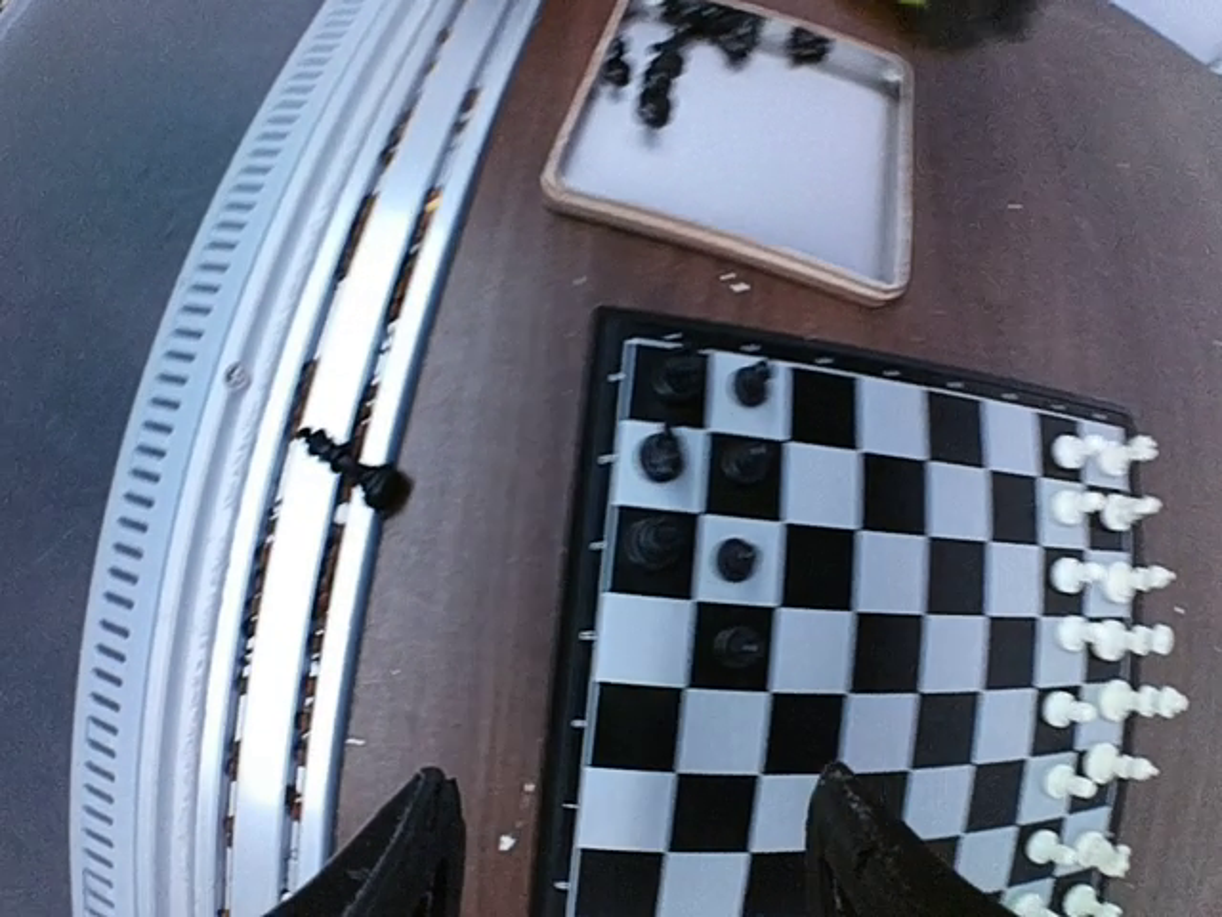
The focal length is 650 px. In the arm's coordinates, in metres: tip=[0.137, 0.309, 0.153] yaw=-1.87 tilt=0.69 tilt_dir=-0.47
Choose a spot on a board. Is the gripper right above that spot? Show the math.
Board: pixel (902, 610)
Going straight down, the gripper lands at: (583, 707)
Offset right in the image ~ 0.124 m
Offset up in the image ~ 0.029 m
Image right, in the arm's axes = (cos(yaw), sin(yaw)) = (cos(-1.87), sin(-1.87)) = (-0.295, -0.956)
Image up, in the arm's axes = (-sin(yaw), cos(yaw)) = (0.956, -0.295)
Move = offset right * image right + offset up * image up = 0.124 * (-0.295, -0.956) + 0.029 * (0.956, -0.295) = (-0.009, -0.127) m
Target = tip + move = (0.137, 0.309) + (-0.009, -0.127) = (0.128, 0.182) m
Length of the move = sqrt((-0.009)**2 + (-0.127)**2) = 0.127 m
Lined up (within 0.02 m)? 0.127 >= 0.02, so no
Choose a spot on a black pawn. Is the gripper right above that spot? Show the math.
Black pawn: pixel (659, 453)
Going straight down, the gripper lands at: (583, 707)
Offset right in the image ~ 0.028 m
Offset up in the image ~ 0.089 m
Image right, in the arm's axes = (cos(yaw), sin(yaw)) = (cos(-1.87), sin(-1.87)) = (-0.295, -0.956)
Image up, in the arm's axes = (-sin(yaw), cos(yaw)) = (0.956, -0.295)
Move = offset right * image right + offset up * image up = 0.028 * (-0.295, -0.956) + 0.089 * (0.956, -0.295) = (0.077, -0.053) m
Target = tip + move = (0.137, 0.309) + (0.077, -0.053) = (0.214, 0.256) m
Length of the move = sqrt(0.077**2 + (-0.053)**2) = 0.093 m
Lined up (within 0.02 m)? 0.093 >= 0.02, so no
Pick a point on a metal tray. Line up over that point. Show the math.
Metal tray: pixel (778, 170)
Going straight down, the gripper lands at: (583, 707)
Offset right in the image ~ 0.096 m
Offset up in the image ~ 0.237 m
Image right, in the arm's axes = (cos(yaw), sin(yaw)) = (cos(-1.87), sin(-1.87)) = (-0.295, -0.956)
Image up, in the arm's axes = (-sin(yaw), cos(yaw)) = (0.956, -0.295)
Move = offset right * image right + offset up * image up = 0.096 * (-0.295, -0.956) + 0.237 * (0.956, -0.295) = (0.198, -0.162) m
Target = tip + move = (0.137, 0.309) + (0.198, -0.162) = (0.335, 0.147) m
Length of the move = sqrt(0.198**2 + (-0.162)**2) = 0.256 m
Lined up to begin with (within 0.02 m)? 0.256 >= 0.02, so no
